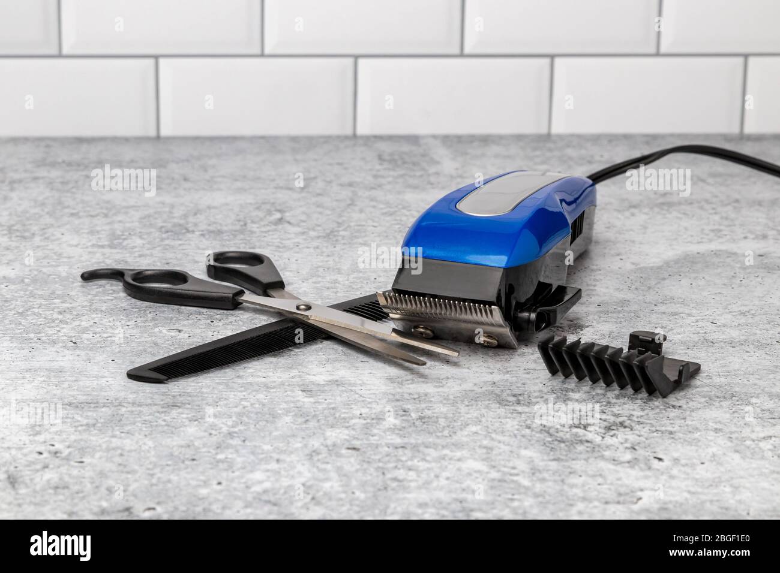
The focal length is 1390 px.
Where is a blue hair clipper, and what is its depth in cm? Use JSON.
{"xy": [493, 259], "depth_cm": 56.9}
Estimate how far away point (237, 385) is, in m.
0.551
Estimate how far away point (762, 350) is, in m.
0.590
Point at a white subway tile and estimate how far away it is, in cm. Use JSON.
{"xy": [257, 95], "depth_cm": 106.2}
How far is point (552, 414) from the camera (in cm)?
53.1
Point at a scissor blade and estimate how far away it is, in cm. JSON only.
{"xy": [341, 319], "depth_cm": 58.9}
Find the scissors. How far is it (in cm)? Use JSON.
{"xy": [259, 295], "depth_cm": 63.6}
